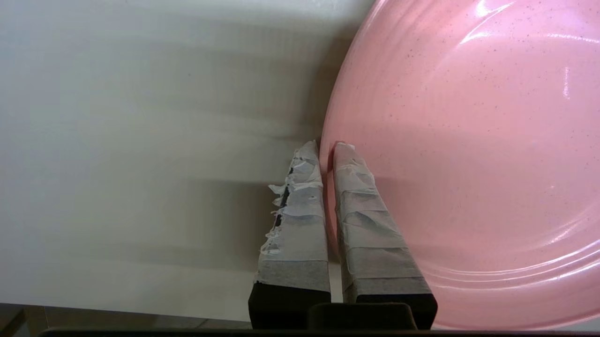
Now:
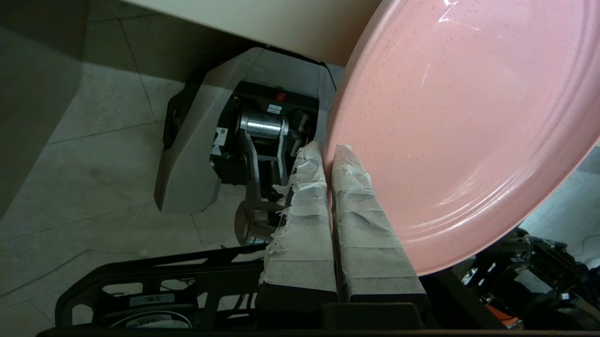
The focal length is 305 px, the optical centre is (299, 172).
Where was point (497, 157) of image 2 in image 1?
out of view
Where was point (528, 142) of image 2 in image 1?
out of view
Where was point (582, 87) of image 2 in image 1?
out of view
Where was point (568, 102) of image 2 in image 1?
out of view
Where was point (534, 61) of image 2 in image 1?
out of view
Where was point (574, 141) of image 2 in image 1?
out of view
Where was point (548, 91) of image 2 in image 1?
out of view
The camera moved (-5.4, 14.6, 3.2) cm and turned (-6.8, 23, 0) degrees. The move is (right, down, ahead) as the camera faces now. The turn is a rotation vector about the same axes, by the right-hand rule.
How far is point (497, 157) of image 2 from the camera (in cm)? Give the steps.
Match in image 1: out of view, so can't triangulate
Depth ≈ 20.3 cm
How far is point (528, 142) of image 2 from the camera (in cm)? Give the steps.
Match in image 1: out of view, so can't triangulate
Depth ≈ 20.1 cm
